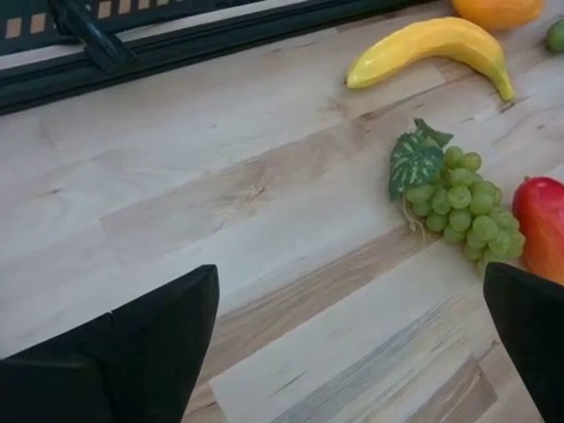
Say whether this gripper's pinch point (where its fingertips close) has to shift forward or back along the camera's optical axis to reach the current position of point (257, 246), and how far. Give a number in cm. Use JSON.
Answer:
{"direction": "forward", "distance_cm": 18.1}

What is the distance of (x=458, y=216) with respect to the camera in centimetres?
29.3

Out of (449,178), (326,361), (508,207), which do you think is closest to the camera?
(326,361)

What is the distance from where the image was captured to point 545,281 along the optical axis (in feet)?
0.279

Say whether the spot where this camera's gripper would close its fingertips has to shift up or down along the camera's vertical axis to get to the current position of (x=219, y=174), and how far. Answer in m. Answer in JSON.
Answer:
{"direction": "up", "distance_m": 0.049}

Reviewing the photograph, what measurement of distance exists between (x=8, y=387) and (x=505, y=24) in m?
0.504

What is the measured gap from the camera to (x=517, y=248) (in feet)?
0.949

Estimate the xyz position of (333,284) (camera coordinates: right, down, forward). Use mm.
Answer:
(40, 56, 290)

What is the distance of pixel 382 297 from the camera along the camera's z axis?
294 millimetres

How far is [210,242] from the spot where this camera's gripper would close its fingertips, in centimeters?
18.9

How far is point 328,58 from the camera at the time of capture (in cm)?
35.9

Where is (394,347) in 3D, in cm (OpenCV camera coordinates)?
(8.6, 10.4, 28.4)

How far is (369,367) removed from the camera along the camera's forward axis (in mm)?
275

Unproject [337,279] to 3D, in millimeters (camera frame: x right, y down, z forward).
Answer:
(44, 52, 292)

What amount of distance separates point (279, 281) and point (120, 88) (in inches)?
7.57

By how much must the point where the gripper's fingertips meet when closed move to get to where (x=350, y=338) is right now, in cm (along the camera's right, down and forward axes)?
(3.1, 7.5, 17.2)

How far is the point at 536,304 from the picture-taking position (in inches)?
3.12

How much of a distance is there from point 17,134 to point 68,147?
0.033m

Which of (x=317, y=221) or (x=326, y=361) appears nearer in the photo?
(x=326, y=361)

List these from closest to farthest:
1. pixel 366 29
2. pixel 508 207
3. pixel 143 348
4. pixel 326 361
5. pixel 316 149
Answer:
pixel 143 348 < pixel 326 361 < pixel 316 149 < pixel 508 207 < pixel 366 29

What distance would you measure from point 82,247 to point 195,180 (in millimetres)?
88

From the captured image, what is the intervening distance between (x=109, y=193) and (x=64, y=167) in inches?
1.39

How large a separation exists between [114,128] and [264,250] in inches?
5.68

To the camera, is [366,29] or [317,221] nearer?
[317,221]

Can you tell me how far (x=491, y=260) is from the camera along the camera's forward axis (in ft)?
0.968

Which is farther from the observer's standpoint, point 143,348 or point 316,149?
point 316,149

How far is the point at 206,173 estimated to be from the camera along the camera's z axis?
11.76 inches
